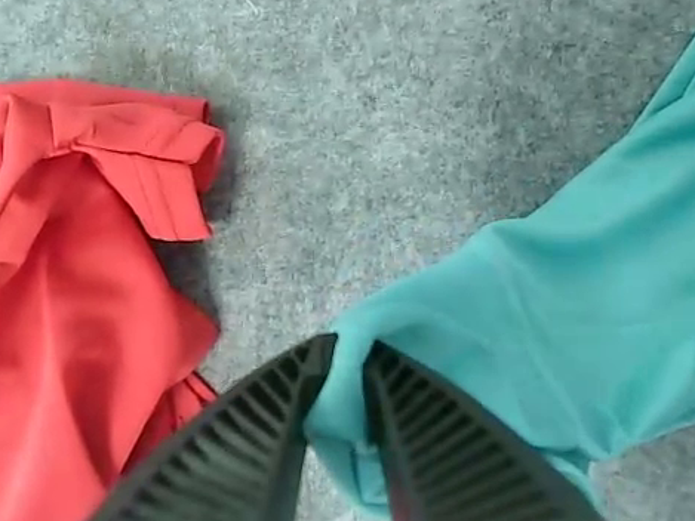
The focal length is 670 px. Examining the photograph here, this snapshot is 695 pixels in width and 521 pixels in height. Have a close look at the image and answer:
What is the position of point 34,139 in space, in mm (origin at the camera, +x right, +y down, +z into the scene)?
(-97, -38, 214)

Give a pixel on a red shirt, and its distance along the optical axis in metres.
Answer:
(45, 314), 0.220 metres

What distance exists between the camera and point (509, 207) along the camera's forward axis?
24.3 centimetres

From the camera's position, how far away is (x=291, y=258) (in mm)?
259

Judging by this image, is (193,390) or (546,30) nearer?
(546,30)

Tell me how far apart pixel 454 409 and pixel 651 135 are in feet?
0.460

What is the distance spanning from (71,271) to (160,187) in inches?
1.61

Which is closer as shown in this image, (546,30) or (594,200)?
(594,200)

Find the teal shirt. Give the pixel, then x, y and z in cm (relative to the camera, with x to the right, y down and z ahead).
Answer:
(652, 240), at (9.3, -0.6, 19.9)

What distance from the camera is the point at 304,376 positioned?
0.119 metres

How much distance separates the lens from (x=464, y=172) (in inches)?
9.67

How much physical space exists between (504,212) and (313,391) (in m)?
0.144

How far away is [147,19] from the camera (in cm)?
26.7

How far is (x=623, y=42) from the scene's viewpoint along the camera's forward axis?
233 mm

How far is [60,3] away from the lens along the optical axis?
275 millimetres

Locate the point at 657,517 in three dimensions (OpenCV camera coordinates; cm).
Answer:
(11.1, 9.2, 23.7)

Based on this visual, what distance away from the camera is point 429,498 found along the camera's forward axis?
9.0cm
